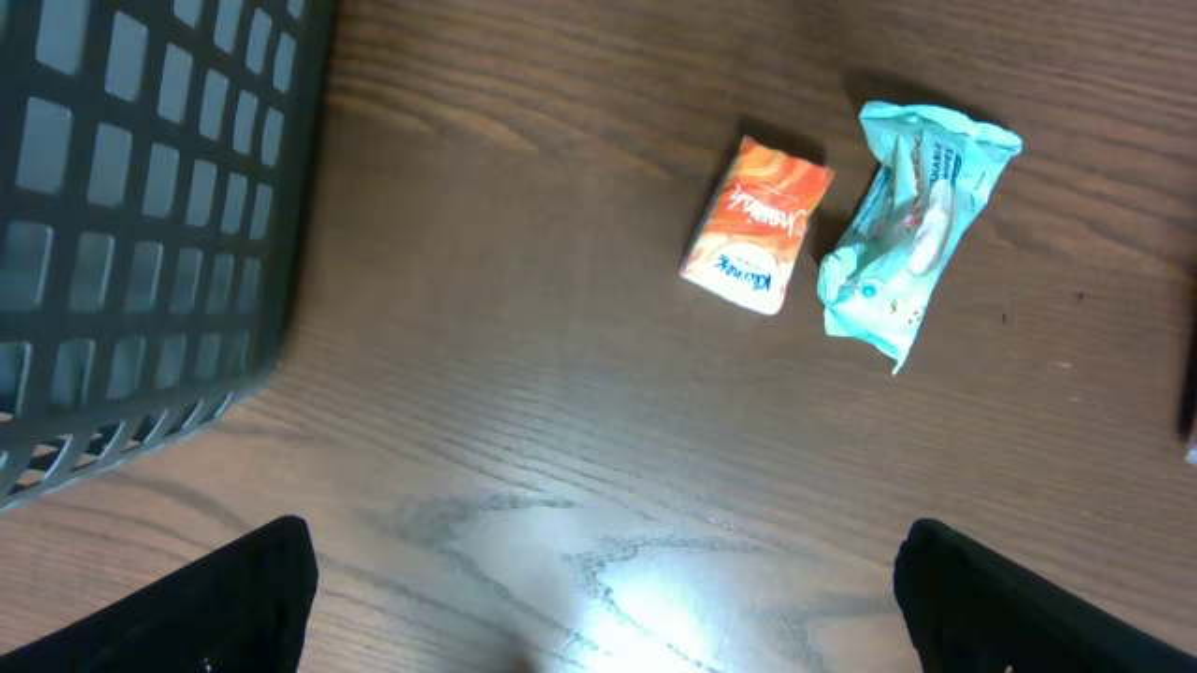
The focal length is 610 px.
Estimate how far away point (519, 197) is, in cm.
33.0
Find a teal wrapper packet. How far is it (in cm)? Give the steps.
Pixel: (941, 152)
Endpoints: (829, 334), (953, 110)
Span in the image = sqrt((953 - 829)**2 + (334 - 110)**2) = 256 px
Physical span ~ 11.8 cm
Depth = focal length * physical span / span in the image = 610 * 11.8 / 256 = 28.1 cm
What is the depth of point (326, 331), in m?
0.342
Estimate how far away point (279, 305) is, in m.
0.327
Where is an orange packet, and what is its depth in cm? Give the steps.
Pixel: (741, 258)
Endpoints: (727, 298), (784, 154)
Span in the image = sqrt((784 - 727)**2 + (298 - 154)**2) = 155 px
Physical span ~ 7.2 cm
Depth = focal length * physical span / span in the image = 610 * 7.2 / 155 = 28.3 cm
